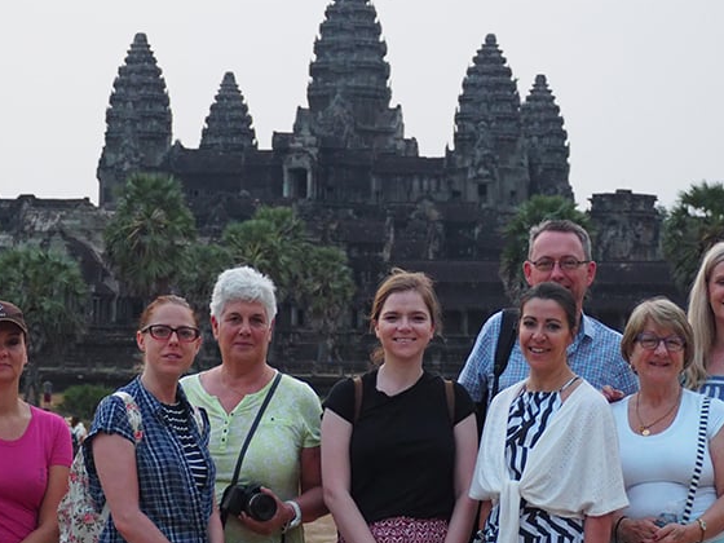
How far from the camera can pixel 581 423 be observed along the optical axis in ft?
25.8

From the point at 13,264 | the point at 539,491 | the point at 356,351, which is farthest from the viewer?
the point at 356,351

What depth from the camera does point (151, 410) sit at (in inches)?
316

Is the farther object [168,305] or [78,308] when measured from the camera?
[78,308]

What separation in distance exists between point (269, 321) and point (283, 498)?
82 cm

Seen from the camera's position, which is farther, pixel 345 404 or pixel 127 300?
pixel 127 300

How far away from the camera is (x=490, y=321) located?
8.97 metres

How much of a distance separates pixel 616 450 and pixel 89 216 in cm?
7159

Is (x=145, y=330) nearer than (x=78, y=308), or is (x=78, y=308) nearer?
(x=145, y=330)

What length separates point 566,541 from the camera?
7.86 metres

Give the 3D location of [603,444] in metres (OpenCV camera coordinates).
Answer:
(1.02, 0.73, 7.83)

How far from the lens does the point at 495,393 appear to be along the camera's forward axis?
880 cm

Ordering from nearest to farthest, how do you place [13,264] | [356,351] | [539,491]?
[539,491]
[13,264]
[356,351]

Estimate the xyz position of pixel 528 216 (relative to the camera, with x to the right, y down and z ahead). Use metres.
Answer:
(5.73, -1.90, 64.00)

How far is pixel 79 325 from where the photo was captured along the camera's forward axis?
168 ft

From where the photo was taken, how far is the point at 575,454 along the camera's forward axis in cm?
782

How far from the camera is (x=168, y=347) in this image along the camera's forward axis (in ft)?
26.4

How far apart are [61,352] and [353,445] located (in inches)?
1793

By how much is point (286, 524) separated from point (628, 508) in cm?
154

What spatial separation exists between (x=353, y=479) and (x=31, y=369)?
45977 millimetres

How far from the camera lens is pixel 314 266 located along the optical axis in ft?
201

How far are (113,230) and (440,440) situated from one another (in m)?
46.1

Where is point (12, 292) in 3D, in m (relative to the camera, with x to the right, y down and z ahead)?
(-9.63, 0.59, 50.71)
